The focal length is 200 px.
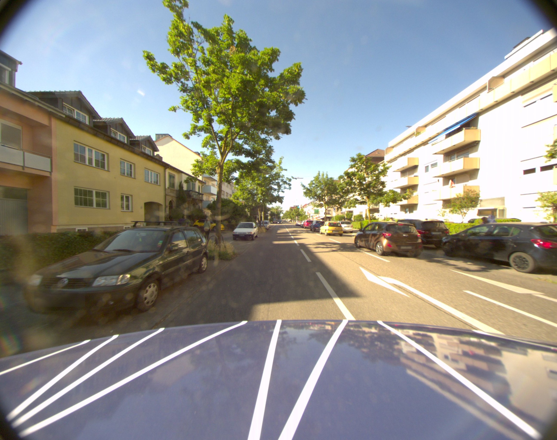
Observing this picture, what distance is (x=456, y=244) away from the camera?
790cm

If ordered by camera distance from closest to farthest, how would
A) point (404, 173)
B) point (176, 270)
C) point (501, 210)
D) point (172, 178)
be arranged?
point (176, 270), point (501, 210), point (172, 178), point (404, 173)

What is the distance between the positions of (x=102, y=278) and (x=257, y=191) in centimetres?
2098

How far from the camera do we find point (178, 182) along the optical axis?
84.6ft

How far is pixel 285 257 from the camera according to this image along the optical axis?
28.7 feet

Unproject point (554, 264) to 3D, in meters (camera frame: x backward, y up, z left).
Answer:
(-5.11, -1.09, -7.20)

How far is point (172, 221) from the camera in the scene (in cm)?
2270

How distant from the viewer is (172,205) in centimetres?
2509

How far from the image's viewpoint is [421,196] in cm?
2702

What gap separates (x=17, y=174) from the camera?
407 inches

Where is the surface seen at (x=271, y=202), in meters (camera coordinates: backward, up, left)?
(-26.92, 2.70, 1.04)

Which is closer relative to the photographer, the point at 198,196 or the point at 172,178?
the point at 172,178

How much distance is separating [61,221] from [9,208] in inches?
81.1

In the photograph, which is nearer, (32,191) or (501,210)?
(32,191)

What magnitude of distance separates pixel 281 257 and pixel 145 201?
17.5 metres

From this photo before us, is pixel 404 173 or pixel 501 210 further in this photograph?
pixel 404 173

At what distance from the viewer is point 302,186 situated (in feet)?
113

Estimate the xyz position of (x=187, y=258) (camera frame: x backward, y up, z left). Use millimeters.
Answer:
(-4575, -848, 2162)

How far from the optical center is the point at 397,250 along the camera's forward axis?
24.4 ft

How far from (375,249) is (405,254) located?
4.39ft

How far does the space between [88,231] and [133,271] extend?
1538cm

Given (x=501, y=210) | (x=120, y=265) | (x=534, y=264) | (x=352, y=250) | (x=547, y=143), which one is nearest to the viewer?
(x=120, y=265)

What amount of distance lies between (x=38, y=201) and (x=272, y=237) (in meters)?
15.4
